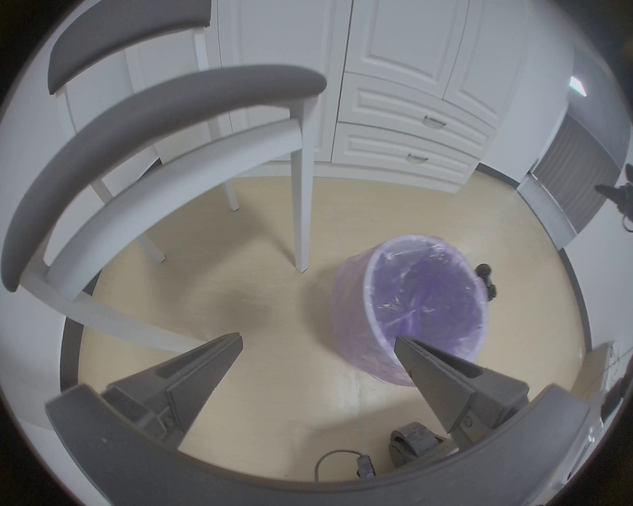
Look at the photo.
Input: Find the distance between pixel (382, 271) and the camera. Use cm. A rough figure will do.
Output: 26cm.
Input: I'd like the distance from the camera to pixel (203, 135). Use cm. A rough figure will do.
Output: 53cm.
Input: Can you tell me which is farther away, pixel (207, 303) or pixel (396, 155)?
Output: Pixel (396, 155).
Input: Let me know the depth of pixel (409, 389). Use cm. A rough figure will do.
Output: 33cm.
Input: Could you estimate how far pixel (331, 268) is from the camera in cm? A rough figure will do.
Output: 50cm.
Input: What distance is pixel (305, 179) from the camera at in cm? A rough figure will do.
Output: 24cm.
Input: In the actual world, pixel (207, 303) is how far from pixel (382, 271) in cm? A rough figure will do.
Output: 45cm.
